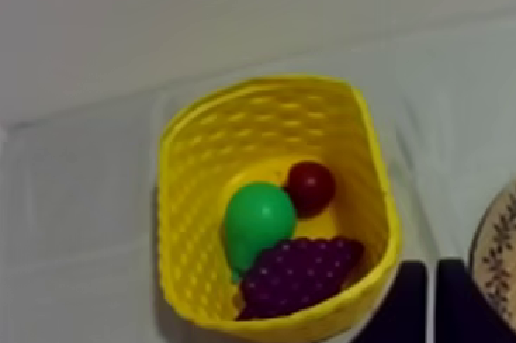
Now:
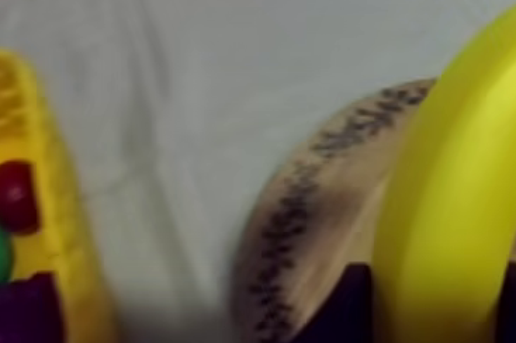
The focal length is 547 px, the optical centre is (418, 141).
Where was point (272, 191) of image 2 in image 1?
[501, 201]
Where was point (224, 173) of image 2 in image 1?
[464, 192]
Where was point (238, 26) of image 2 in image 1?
[470, 105]
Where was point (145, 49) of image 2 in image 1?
[404, 112]
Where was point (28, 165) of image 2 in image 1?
[317, 169]
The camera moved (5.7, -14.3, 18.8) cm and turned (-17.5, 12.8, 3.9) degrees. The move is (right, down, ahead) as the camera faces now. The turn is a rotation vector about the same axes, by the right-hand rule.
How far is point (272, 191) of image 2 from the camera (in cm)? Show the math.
Match in image 1: (501, 201)
Lens distortion: small
With the camera's turn undone = (501, 201) rotated by (17.5, -12.8, -3.9) degrees = (376, 30)
Parallax in y = 30 - 191 = -161 px
Pixels from centre = 30 - 141 = -111 px
Depth = (focal length * move down - pixels from centre * move ahead) / parallax = (547 * (-14.3) - (-111) * 18.8) / (-161) = (-7822.1 - (-2086.8)) / (-161) = -5735.3 / (-161) = 35.6 cm
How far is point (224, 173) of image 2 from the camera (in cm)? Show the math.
Match in image 1: (464, 192)
Lens distortion: too large to triangulate
Depth by eye ~ 37.2 cm
